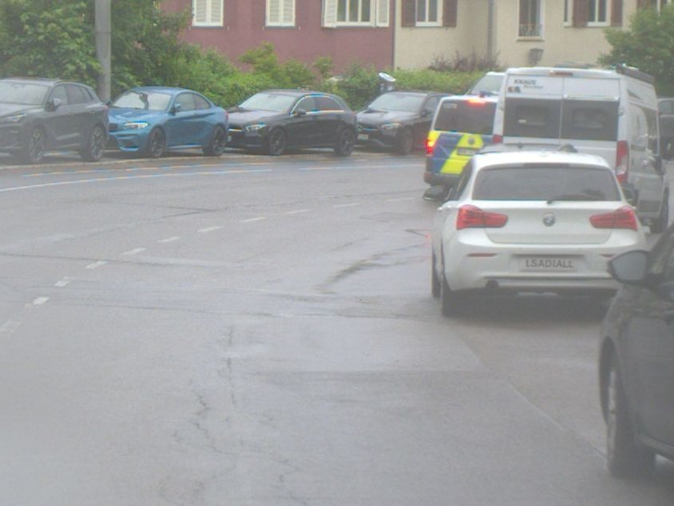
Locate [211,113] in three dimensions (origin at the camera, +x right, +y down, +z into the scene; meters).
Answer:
(-2.60, -2.88, 57.04)

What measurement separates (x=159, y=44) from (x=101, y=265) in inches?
1317

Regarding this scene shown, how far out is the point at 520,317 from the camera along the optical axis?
937 inches

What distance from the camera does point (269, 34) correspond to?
7607 cm

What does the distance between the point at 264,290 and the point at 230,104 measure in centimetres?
3225

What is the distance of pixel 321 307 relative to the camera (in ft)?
79.2

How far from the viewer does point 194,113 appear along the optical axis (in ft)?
186

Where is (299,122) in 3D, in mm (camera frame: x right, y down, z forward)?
(-829, -2876, 60877)

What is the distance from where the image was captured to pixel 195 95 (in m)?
56.9

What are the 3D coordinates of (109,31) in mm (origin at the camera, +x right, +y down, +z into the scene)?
(-5036, -4868, 60588)

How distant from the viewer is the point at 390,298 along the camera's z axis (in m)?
25.7

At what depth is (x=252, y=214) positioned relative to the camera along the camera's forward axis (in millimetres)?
40930

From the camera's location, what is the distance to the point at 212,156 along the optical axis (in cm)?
5653

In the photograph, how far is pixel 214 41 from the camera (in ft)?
203
